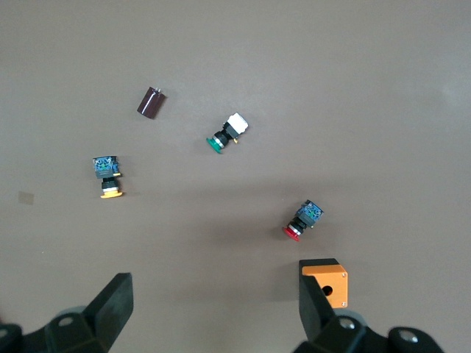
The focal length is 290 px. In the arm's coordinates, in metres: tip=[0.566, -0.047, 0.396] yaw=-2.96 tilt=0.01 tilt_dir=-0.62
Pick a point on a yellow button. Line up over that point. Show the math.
Yellow button: pixel (108, 176)
Where the gripper would land: (231, 186)
Gap right in the image: about -0.228 m
Gap up in the image: about 0.023 m
Image right, in the arm's axes = (cos(yaw), sin(yaw)) = (cos(-2.96), sin(-2.96)) = (-0.984, -0.181)
Image up, in the arm's axes = (-sin(yaw), cos(yaw)) = (0.181, -0.984)
Move = gap right * image right + gap up * image up = -0.228 * (-0.984, -0.181) + 0.023 * (0.181, -0.984) = (0.229, 0.019) m
Target = tip + move = (0.566, -0.047) + (0.229, 0.019) = (0.795, -0.028) m
Distance to move = sqrt(0.229^2 + 0.019^2) = 0.230 m
Lined up to begin with (within 0.02 m)? 0.230 >= 0.02, so no
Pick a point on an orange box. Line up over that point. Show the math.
Orange box: pixel (327, 284)
Where the gripper would land: (231, 186)
Gap right in the image: about 0.177 m
Gap up in the image: about -0.177 m
Image right, in the arm's axes = (cos(yaw), sin(yaw)) = (cos(-2.96), sin(-2.96)) = (-0.984, -0.181)
Image up, in the arm's axes = (-sin(yaw), cos(yaw)) = (0.181, -0.984)
Move = gap right * image right + gap up * image up = 0.177 * (-0.984, -0.181) + (-0.177) * (0.181, -0.984) = (-0.206, 0.142) m
Target = tip + move = (0.566, -0.047) + (-0.206, 0.142) = (0.360, 0.095) m
Distance to move = sqrt((-0.206)^2 + 0.142^2) = 0.250 m
Lined up to begin with (within 0.02 m)? 0.250 >= 0.02, so no
